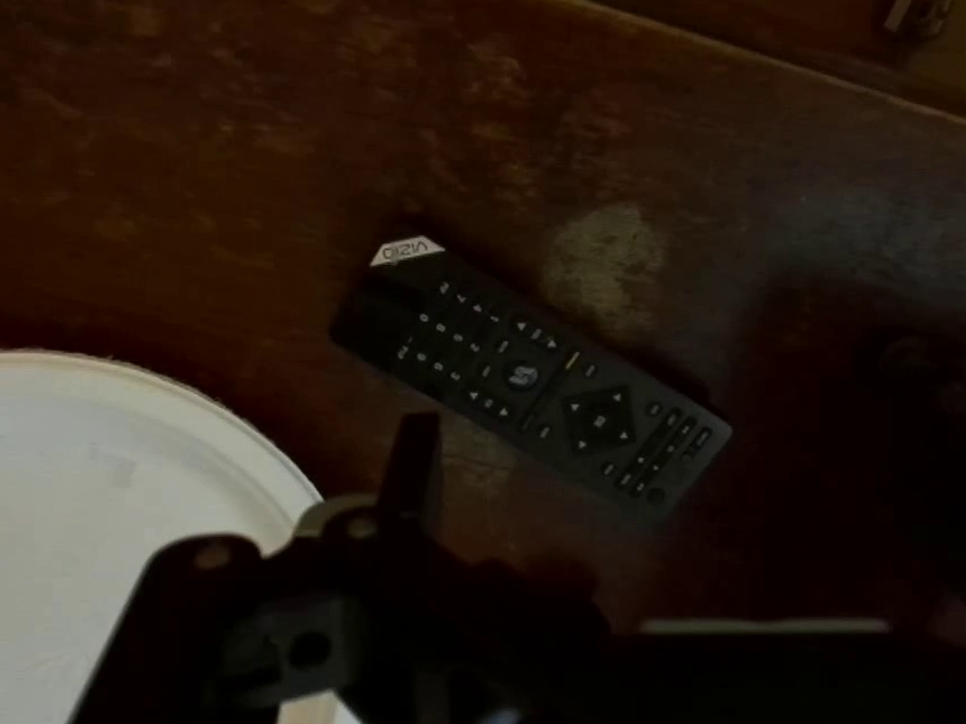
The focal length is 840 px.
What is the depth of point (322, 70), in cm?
31.1
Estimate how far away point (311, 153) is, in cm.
32.1
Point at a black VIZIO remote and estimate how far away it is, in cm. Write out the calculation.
Position in the image: (435, 322)
Endpoints: (364, 279), (693, 481)
Span in the image = √((693 − 364)² + (481 − 279)²) = 386 px
Actual span ≈ 16.0 cm
Depth = focal length × actual span / span in the image = 840 × 16.0 / 386 = 34.8 cm
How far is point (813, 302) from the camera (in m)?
0.350
